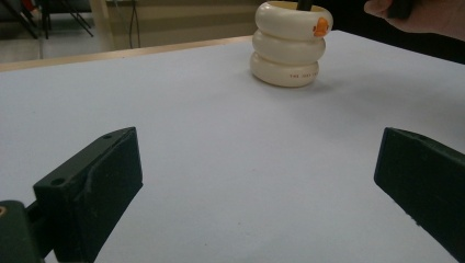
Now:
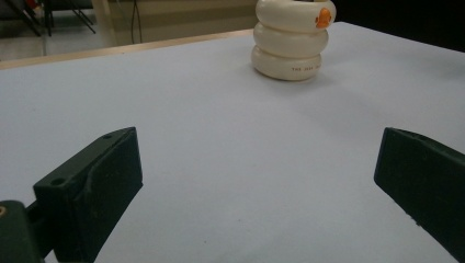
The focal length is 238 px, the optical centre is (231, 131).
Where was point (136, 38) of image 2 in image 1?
[134, 43]
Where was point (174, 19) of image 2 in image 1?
[173, 24]
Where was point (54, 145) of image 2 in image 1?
[54, 147]
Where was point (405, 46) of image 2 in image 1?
[399, 55]
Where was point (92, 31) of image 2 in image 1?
[90, 34]
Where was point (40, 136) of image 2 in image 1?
[40, 138]
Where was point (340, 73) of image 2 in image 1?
[336, 81]
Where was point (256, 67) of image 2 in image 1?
[254, 73]
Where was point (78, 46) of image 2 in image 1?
[75, 49]
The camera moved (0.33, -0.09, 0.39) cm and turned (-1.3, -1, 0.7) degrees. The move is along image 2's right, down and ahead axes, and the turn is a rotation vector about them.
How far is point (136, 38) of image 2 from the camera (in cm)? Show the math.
In image 1: (134, 43)
Lens distortion: small
With the camera's turn undone = (134, 43) rotated by (1.3, 1, -0.7) degrees = (137, 39)
Disparity in x = 137 - 136 = 1 px, too small to triangulate
Depth ≈ 141.8 cm
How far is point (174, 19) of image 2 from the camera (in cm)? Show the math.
In image 1: (173, 24)
Lens distortion: small
With the camera's turn undone = (173, 24) rotated by (1.3, 1, -0.7) degrees = (175, 19)
Disparity in x = 175 - 174 = 1 px, too small to triangulate
Depth ≈ 146.2 cm
